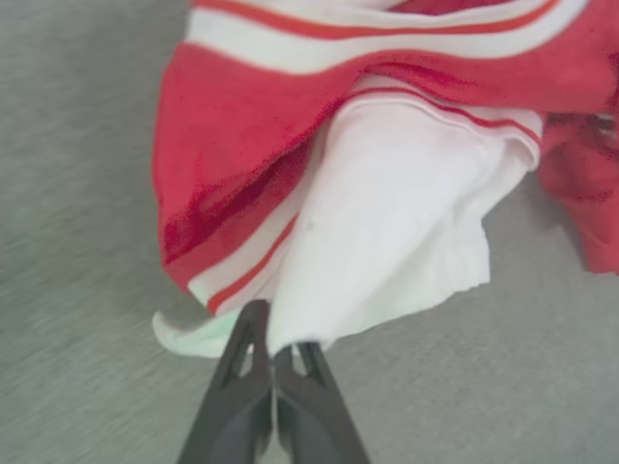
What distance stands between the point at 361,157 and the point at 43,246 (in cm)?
11.3

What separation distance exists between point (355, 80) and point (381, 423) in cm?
14.7

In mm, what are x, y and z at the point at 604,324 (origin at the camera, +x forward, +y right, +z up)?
(268, 163, -51)

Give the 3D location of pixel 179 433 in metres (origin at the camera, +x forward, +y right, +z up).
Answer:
(0.172, -0.048, -0.075)

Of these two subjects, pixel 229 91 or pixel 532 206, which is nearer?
pixel 229 91

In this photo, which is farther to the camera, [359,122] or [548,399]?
[548,399]

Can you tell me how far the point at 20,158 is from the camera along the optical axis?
6.18 inches

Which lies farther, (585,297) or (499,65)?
(585,297)

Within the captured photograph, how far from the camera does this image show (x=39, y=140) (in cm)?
16.0

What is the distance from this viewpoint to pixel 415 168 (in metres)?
0.13

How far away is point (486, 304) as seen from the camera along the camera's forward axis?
234 mm

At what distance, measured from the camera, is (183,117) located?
128 millimetres

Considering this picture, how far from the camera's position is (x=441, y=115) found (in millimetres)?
147

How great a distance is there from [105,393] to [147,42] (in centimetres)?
13.1

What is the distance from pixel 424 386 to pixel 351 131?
13.8cm

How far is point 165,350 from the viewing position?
17.1cm

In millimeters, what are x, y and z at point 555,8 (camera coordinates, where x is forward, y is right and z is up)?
(160, 82, 74)

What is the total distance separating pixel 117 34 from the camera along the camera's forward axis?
0.17 m

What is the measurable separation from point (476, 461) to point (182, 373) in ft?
0.50

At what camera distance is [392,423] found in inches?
8.28

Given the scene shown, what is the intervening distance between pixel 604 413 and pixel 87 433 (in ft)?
0.89
